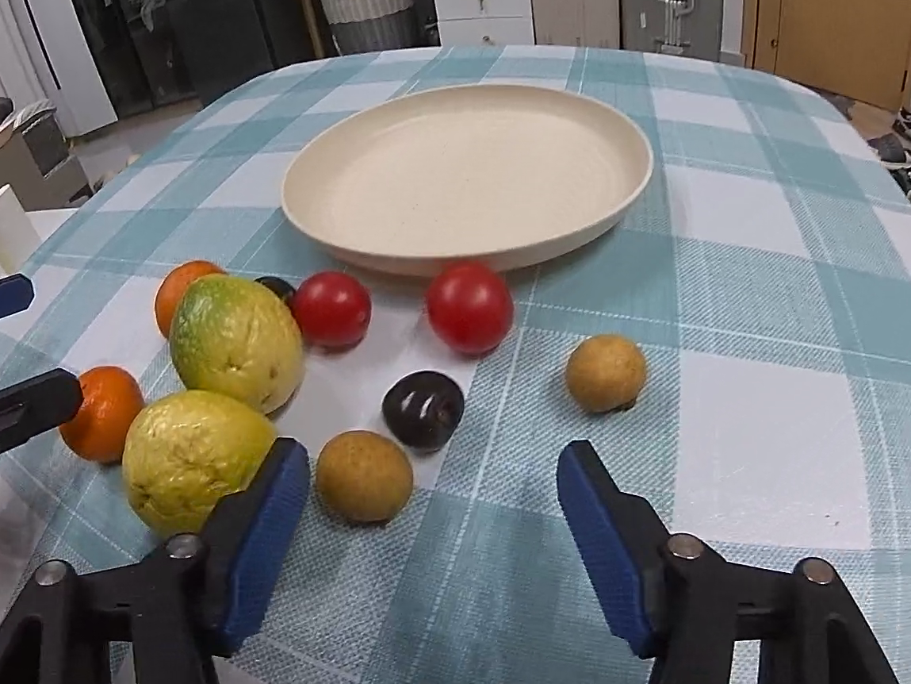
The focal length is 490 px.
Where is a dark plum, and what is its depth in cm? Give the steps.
Position in the image: (422, 399)
Edge pixels: (397, 381), (451, 436)
Size in pixels = √((451 - 397)² + (436 - 381)²) = 77 px
True size ≈ 2.4 cm
Distance from the camera = focal length × true size / size in pixels = 490 × 2.4 / 77 = 15.3 cm
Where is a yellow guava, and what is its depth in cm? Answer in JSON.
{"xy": [193, 461], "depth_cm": 11.4}
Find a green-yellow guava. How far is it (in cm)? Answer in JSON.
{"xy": [237, 342], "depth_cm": 14.4}
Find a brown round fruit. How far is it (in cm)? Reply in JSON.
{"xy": [362, 477], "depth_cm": 12.5}
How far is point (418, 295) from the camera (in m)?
0.205
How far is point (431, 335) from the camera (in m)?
0.188
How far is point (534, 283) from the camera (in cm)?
19.9
